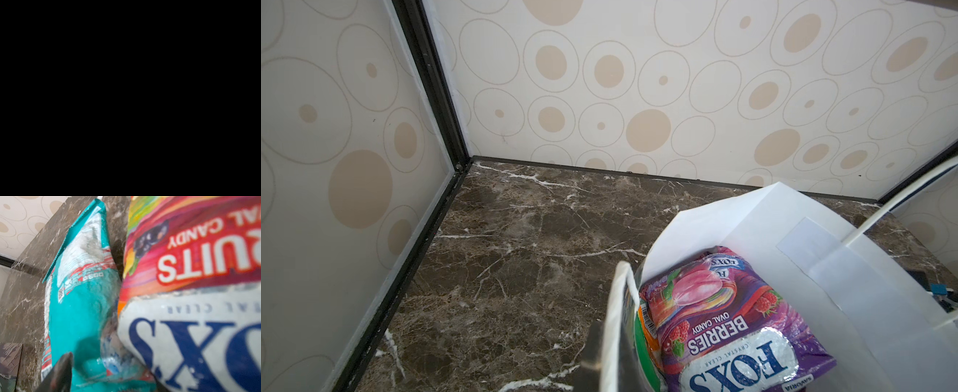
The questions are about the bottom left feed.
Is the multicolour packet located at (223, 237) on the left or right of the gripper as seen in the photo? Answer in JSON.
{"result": "right"}
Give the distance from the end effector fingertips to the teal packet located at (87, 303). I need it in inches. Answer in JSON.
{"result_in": 1.4}
